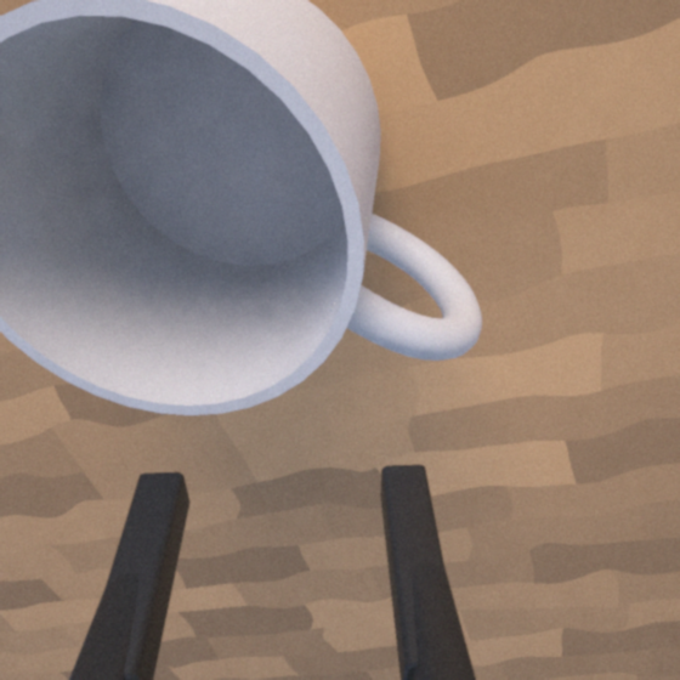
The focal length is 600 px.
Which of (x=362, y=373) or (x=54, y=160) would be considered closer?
(x=54, y=160)

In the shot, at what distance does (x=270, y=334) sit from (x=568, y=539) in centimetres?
18.3

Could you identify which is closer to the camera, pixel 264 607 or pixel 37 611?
pixel 264 607

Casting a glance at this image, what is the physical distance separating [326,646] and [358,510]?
0.115 meters

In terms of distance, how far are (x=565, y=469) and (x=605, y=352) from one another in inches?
2.25

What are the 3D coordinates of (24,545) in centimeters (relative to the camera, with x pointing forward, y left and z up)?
(30.5, 16.1, -10.5)

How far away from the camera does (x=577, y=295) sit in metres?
0.197

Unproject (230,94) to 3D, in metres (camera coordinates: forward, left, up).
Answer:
(0.168, 0.031, 0.069)

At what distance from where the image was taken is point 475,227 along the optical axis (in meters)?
0.187

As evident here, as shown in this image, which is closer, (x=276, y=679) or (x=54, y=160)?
(x=54, y=160)

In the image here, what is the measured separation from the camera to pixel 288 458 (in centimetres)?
25.2

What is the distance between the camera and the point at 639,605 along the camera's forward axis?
28.3 centimetres

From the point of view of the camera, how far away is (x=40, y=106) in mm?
141

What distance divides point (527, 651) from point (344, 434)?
174 mm

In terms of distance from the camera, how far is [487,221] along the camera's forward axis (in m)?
0.186

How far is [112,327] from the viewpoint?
15.4cm

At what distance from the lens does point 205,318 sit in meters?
0.170
